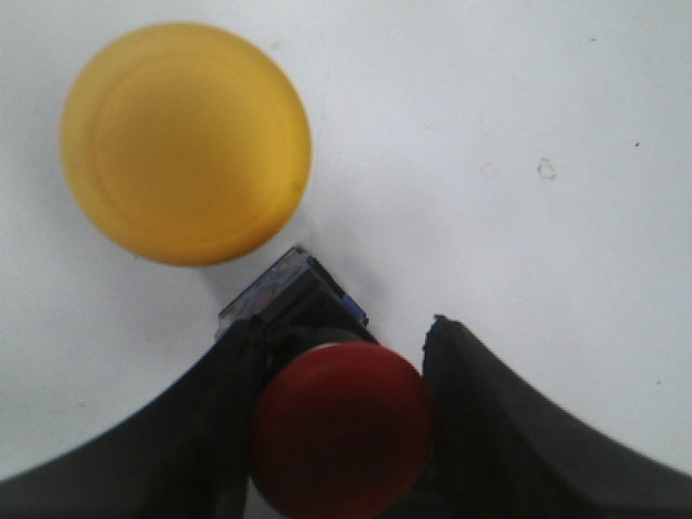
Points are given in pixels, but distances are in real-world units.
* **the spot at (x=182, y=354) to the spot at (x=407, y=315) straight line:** 0.08 meters
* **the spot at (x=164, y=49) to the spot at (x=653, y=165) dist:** 0.20 meters
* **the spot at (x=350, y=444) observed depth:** 0.11 meters
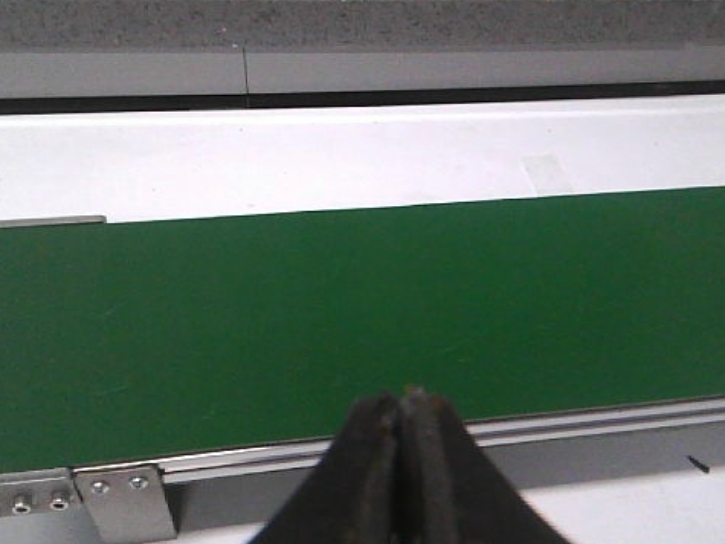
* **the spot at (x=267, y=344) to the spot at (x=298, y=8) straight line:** 0.29 meters
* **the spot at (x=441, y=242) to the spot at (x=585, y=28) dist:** 0.27 meters
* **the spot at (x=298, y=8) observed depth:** 0.55 meters
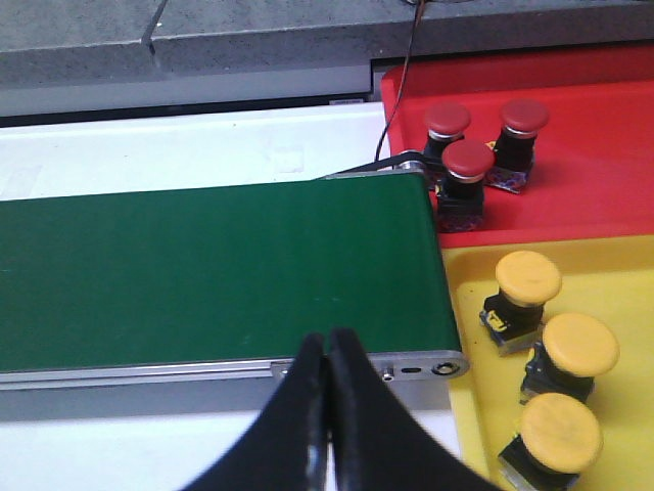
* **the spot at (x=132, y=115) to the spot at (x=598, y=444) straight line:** 0.54 meters
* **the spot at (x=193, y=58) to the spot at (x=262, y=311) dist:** 0.31 meters
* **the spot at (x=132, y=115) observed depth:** 0.58 meters
